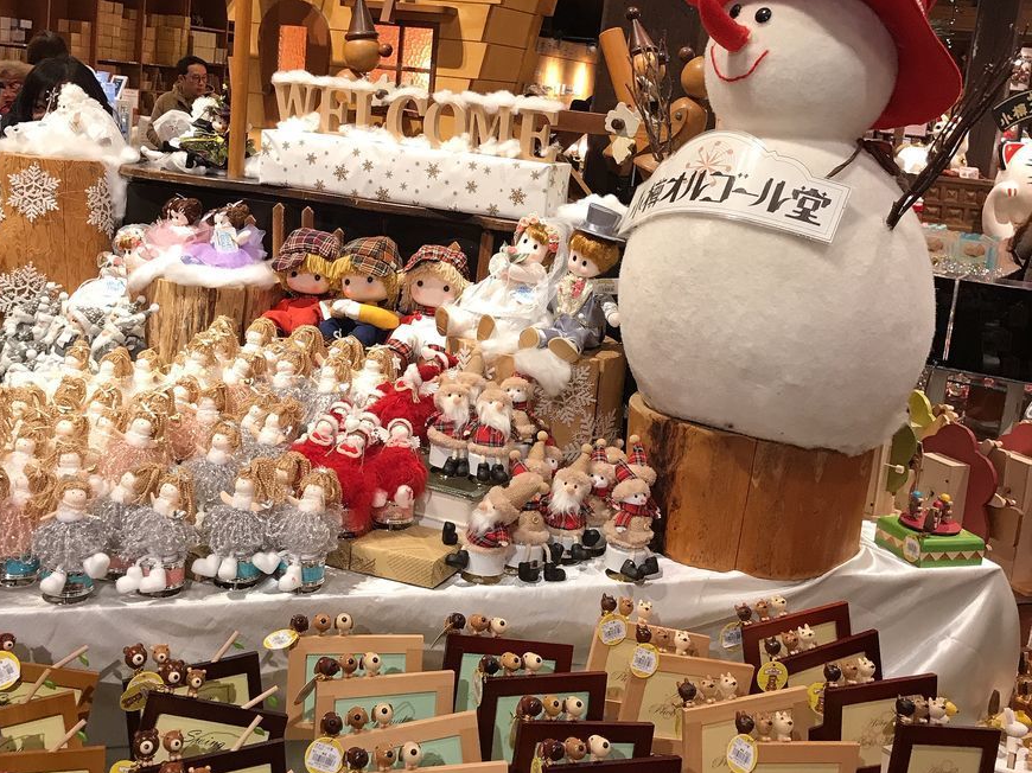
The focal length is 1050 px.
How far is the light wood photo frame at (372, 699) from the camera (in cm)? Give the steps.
Opposite edges: (314, 708), (453, 697)
True size ≈ 18.7 cm
Size in the image = √((453 − 314)² + (708 − 697)²) = 139 px
Distance from the camera = focal length × true size / size in the image = 1050 × 18.7 / 139 = 141.3 cm
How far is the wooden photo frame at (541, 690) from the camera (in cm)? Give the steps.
Opposite edges: (477, 720), (604, 712)
True size ≈ 17.6 cm
Size in the image = √((604 − 477)² + (720 − 712)²) = 127 px
Distance from the camera = focal length × true size / size in the image = 1050 × 17.6 / 127 = 145.5 cm
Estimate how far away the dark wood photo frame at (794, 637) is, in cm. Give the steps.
Opposite edges: (742, 648), (850, 621)
True size ≈ 18.7 cm
Size in the image = √((850 − 742)² + (648 − 621)²) = 111 px
Distance from the camera = focal length × true size / size in the image = 1050 × 18.7 / 111 = 176.9 cm
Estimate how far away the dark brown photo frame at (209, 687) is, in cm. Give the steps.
Opposite edges: (121, 703), (259, 656)
True size ≈ 19.9 cm
Size in the image = √((259 − 121)² + (703 − 656)²) = 146 px
Distance from the camera = focal length × true size / size in the image = 1050 × 19.9 / 146 = 143.1 cm
